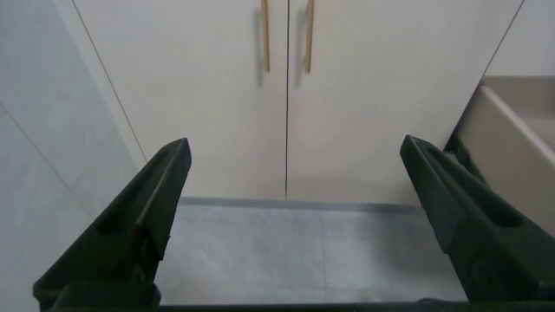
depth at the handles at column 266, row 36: 21 in
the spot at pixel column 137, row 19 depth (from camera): 22 in
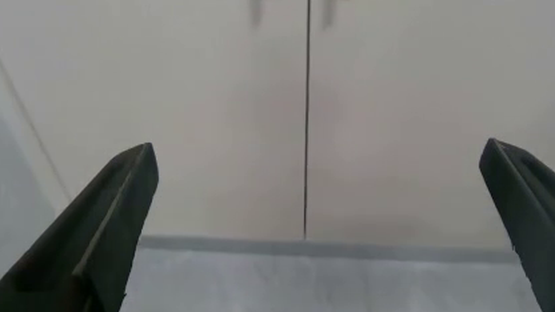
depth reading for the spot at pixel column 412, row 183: 27 in
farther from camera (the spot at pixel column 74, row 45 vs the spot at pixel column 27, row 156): the spot at pixel column 27, row 156
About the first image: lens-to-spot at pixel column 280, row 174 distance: 34 in
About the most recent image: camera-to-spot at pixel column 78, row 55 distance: 23 in
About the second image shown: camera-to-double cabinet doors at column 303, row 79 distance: 23 in
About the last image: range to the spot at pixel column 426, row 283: 34 in
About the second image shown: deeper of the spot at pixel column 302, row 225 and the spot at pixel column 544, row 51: the spot at pixel column 302, row 225
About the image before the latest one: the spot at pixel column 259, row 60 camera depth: 24 in
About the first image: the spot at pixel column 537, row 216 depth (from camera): 19 in
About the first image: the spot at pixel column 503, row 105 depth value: 23 in
